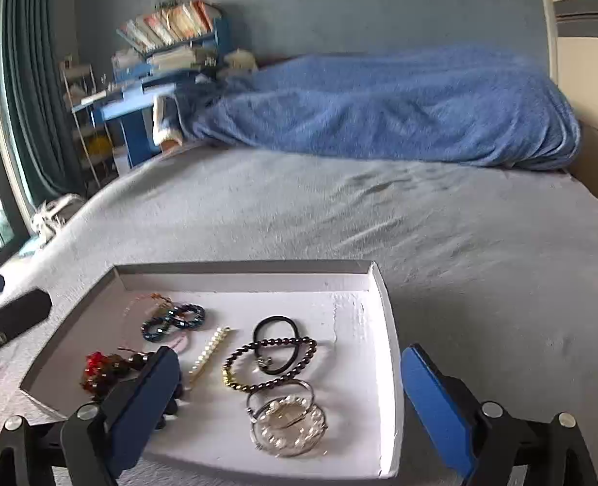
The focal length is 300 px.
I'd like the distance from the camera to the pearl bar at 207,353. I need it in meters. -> About 0.224 meters
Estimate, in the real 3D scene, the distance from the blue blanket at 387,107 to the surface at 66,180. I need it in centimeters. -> About 193.7 centimeters
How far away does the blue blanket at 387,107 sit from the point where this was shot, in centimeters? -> About 76.4 centimeters
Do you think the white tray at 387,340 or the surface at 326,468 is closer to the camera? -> The surface at 326,468
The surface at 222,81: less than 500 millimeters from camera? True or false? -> False
